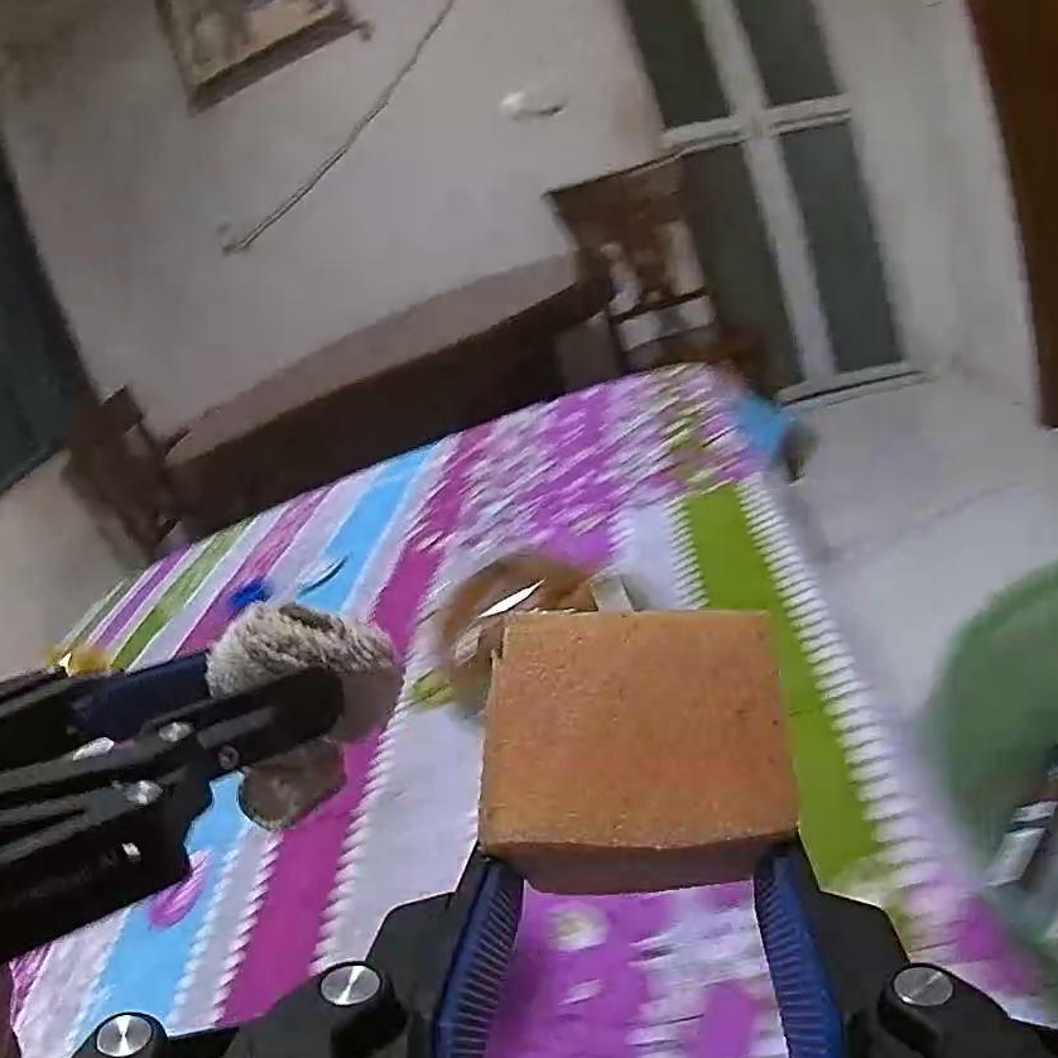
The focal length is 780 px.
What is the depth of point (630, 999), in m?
0.208
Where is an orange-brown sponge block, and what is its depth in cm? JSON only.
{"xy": [635, 734], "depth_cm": 11.7}
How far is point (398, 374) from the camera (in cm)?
129.2
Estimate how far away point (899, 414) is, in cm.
232.5
